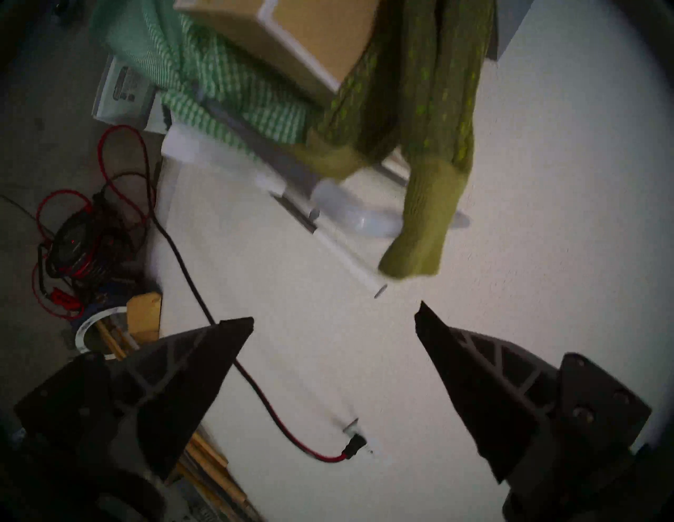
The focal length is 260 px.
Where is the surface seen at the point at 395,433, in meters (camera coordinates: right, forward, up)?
(0.119, 0.455, -0.342)

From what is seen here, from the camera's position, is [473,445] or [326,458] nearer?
[473,445]

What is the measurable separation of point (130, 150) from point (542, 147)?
1.199m

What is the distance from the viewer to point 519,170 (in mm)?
305

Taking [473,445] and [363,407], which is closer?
[473,445]

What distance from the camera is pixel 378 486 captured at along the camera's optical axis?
0.489 meters

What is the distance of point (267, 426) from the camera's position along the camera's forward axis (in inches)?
27.33

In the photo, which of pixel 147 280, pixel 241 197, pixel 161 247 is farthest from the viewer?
pixel 147 280

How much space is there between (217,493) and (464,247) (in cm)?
131.6

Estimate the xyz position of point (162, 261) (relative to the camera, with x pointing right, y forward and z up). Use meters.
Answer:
(-0.716, 1.014, -0.025)

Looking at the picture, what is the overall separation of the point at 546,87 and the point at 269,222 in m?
0.555

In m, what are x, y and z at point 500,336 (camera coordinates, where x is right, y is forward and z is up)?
(0.239, 0.341, -0.116)

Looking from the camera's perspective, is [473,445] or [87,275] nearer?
[473,445]

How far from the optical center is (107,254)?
839 millimetres

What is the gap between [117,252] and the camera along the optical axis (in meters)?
0.884

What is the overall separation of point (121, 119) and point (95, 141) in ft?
0.402

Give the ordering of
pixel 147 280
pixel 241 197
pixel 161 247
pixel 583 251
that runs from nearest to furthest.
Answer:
pixel 583 251 < pixel 241 197 < pixel 161 247 < pixel 147 280

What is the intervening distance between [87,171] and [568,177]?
51.33 inches

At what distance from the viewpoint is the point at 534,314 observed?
0.313 meters

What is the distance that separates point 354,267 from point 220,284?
497mm

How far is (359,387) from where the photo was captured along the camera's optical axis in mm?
495

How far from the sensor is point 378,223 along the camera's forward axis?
0.112 meters

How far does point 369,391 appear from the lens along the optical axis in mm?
481
